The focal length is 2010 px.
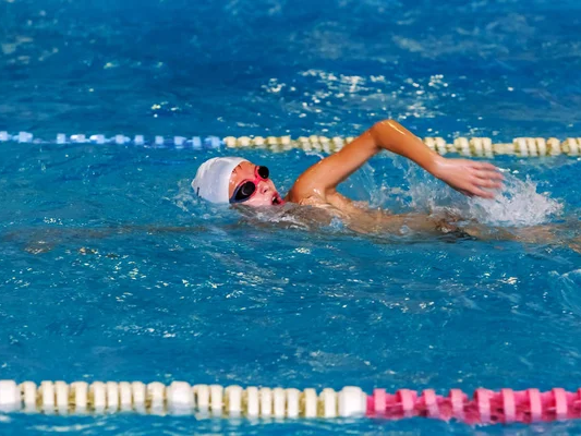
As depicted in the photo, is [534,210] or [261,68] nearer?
[534,210]

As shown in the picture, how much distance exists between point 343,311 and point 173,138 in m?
4.54

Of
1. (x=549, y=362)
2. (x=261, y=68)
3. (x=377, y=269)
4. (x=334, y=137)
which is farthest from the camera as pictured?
(x=261, y=68)

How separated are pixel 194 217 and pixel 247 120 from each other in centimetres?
320

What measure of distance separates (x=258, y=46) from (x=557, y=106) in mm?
3096

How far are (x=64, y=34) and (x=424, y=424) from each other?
32.4 ft

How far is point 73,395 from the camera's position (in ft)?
21.3

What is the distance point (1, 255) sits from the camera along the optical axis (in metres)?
8.54

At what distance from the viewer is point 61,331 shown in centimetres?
734

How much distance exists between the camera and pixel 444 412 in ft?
20.8

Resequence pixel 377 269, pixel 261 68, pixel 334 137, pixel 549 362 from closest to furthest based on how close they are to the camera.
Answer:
pixel 549 362 → pixel 377 269 → pixel 334 137 → pixel 261 68

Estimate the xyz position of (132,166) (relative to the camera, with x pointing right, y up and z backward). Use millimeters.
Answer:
(-880, 288, -11174)

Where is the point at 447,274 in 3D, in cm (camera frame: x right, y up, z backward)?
(64, -23, -823)

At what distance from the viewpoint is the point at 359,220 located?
358 inches

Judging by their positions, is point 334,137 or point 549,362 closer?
point 549,362

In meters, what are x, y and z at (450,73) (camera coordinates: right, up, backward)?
(1.13, 1.02, -14.10)

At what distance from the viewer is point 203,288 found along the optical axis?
8016mm

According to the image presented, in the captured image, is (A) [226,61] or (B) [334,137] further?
(A) [226,61]

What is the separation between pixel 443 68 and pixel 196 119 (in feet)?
7.64

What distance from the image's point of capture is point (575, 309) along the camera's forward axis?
24.9 feet

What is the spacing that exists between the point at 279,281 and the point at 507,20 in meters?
8.46

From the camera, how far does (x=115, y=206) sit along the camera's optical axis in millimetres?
9947

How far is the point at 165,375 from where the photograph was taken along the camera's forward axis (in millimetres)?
6813
